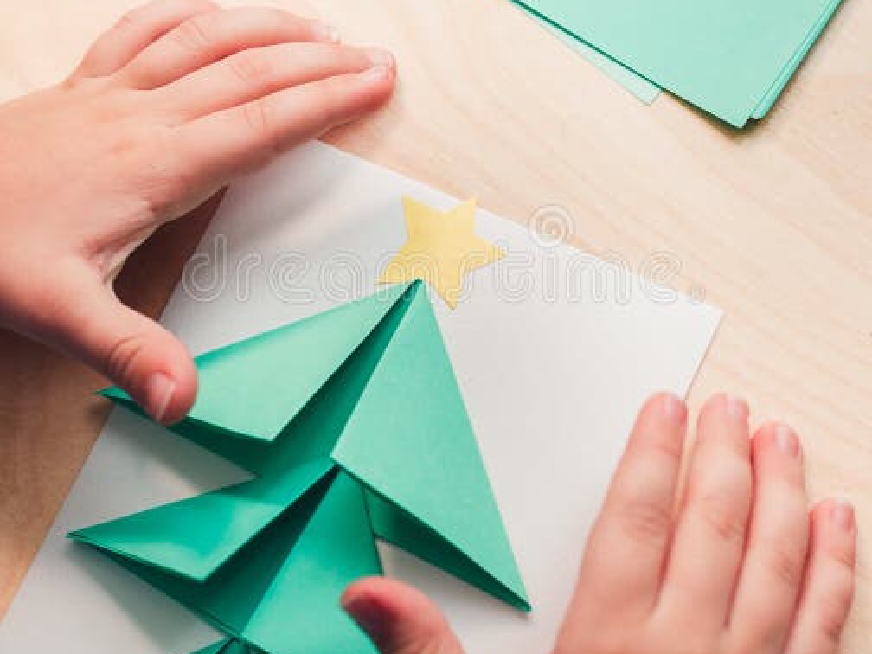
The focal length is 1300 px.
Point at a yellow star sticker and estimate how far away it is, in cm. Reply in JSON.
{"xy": [440, 250], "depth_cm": 34.7}
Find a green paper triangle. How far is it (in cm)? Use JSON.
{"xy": [429, 452], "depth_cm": 32.7}
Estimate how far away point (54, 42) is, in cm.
36.7
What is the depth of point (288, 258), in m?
0.35
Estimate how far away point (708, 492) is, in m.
0.32
